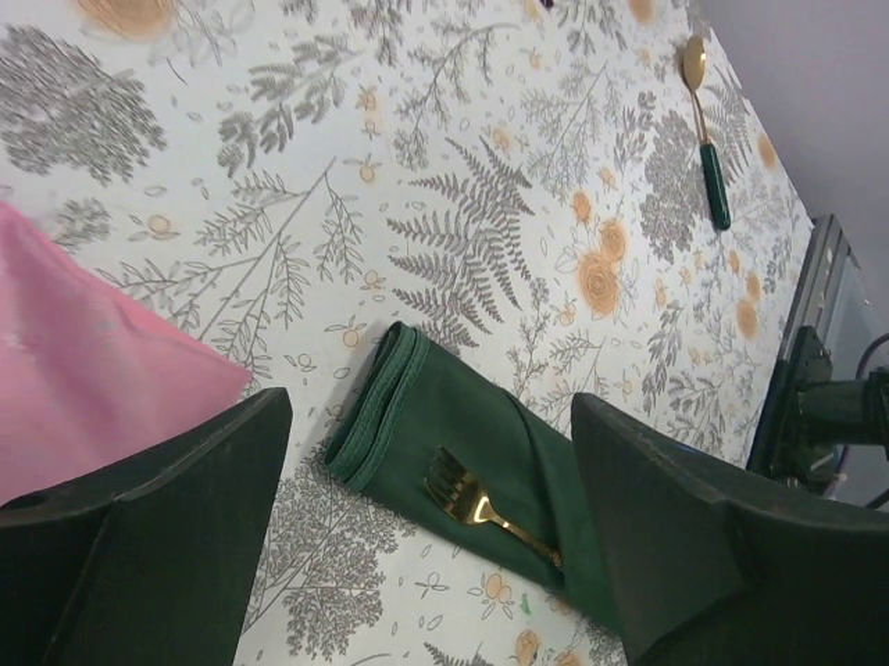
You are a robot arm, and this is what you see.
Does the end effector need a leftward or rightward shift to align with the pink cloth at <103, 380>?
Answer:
Left, judging by the image.
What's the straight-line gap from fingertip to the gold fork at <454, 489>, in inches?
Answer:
Roughly 5.2 inches.
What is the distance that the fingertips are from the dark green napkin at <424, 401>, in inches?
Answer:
It measures 4.4 inches.
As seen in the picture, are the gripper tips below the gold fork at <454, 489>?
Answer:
No.
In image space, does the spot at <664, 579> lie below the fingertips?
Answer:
Yes.
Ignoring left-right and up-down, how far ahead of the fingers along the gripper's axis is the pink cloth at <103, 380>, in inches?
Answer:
Still 1.0 inches.
